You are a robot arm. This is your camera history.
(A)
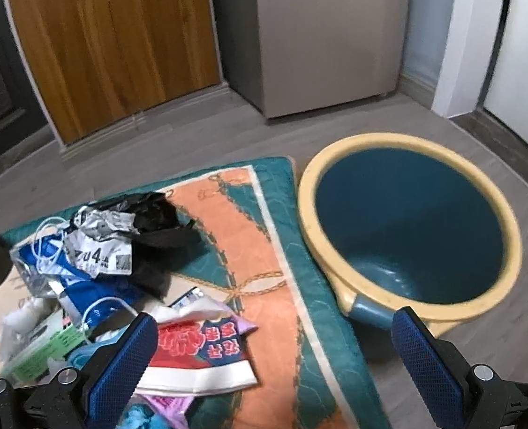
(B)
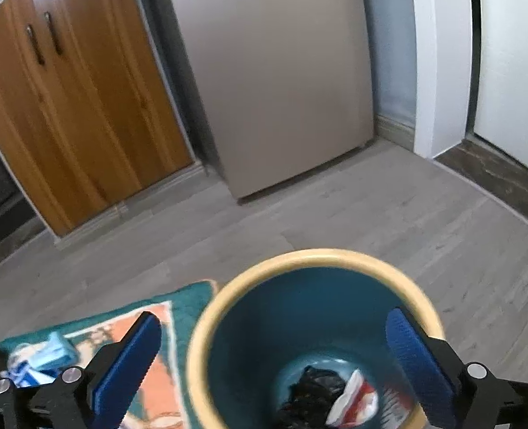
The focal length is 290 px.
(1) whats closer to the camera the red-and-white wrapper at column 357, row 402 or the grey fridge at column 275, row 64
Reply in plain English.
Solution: Depth-wise, of the red-and-white wrapper at column 357, row 402 and the grey fridge at column 275, row 64, the nearer is the red-and-white wrapper.
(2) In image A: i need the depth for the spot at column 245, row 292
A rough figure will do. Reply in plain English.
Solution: The camera is separated from the spot at column 245, row 292 by 26 cm.
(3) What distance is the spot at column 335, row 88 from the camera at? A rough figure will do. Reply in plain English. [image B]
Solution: Along the camera's viewing axis, the spot at column 335, row 88 is 81 cm out.
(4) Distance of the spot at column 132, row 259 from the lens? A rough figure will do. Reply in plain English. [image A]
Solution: The range from the camera to the spot at column 132, row 259 is 24 cm.
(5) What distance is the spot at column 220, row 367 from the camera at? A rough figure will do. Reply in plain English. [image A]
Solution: Relative to the camera, the spot at column 220, row 367 sits at a depth of 18 cm.
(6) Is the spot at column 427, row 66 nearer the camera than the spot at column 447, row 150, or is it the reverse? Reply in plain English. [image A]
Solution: Comparing the spot at column 427, row 66 and the spot at column 447, row 150, the smaller distance from the camera belongs to the spot at column 447, row 150.
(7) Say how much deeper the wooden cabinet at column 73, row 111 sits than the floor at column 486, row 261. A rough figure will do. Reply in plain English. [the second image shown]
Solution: From the viewpoint, the wooden cabinet at column 73, row 111 is farther than the floor at column 486, row 261 by approximately 16 cm.
